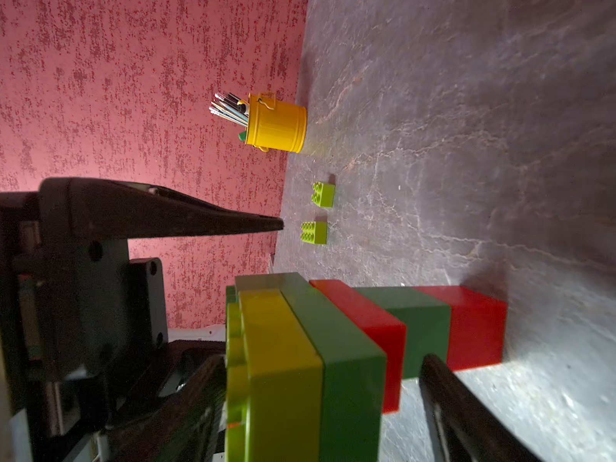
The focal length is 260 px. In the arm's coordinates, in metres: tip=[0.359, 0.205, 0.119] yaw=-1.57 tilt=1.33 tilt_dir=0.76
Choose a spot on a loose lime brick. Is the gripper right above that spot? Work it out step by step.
Loose lime brick: at (323, 195)
Where the gripper would land: (522, 361)
Error right in the image ≈ -0.215 m
Error up in the image ≈ 0.172 m
Image right, in the arm's axes = (cos(yaw), sin(yaw)) = (cos(-1.57), sin(-1.57)) = (0.001, -1.000)
Image up, in the arm's axes = (-sin(yaw), cos(yaw)) = (1.000, 0.001)
Move = error right × image right + error up × image up = -0.215 × (0.001, -1.000) + 0.172 × (1.000, 0.001) = (0.172, 0.215) m
Goal = tip + move = (0.359, 0.205) + (0.172, 0.215) = (0.531, 0.420) m
Distance to move = √(0.172² + 0.215²) = 0.275 m
Lined up (within 0.02 m)? 0.275 ≥ 0.02, so no
